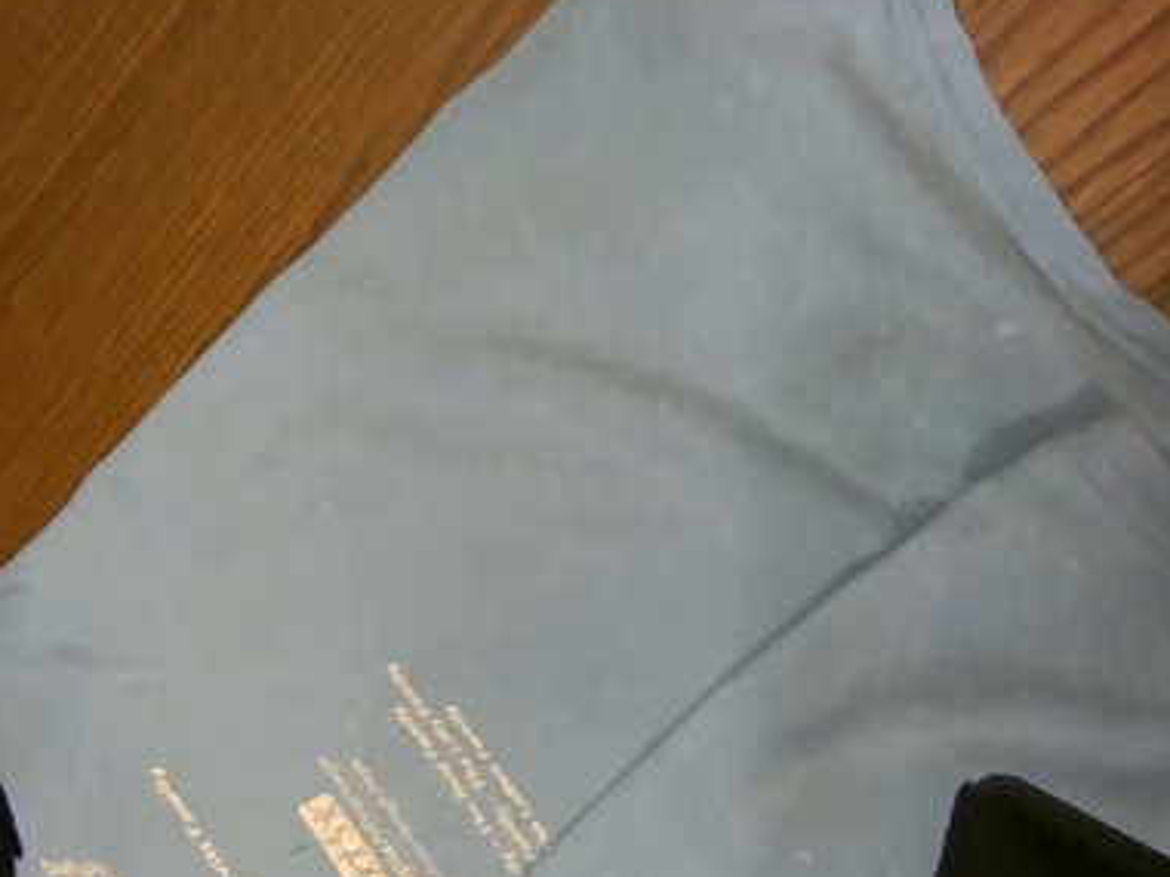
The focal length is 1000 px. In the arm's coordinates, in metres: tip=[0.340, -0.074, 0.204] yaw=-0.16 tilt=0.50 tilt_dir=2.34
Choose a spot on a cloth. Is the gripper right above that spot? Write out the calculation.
Cloth: at (694, 509)
Spot straight below the gripper: (772, 492)
Gap right in the image ≈ -0.022 m
Gap up in the image ≈ -0.008 m
Image right, in the arm's axes = (cos(yaw), sin(yaw)) = (cos(-0.16), sin(-0.16)) = (0.987, -0.159)
Image up, in the arm's axes = (-sin(yaw), cos(yaw)) = (0.159, 0.987)
Move = gap right · image right + gap up · image up = -0.022 · (0.987, -0.159) + (-0.008) · (0.159, 0.987) = (-0.023, -0.004) m
Goal = tip + move = (0.340, -0.074) + (-0.023, -0.004) = (0.317, -0.078) m
Distance to move = √((-0.023)² + (-0.004)²) = 0.023 m
Lined up (within 0.02 m)? 0.023 ≥ 0.02, so no
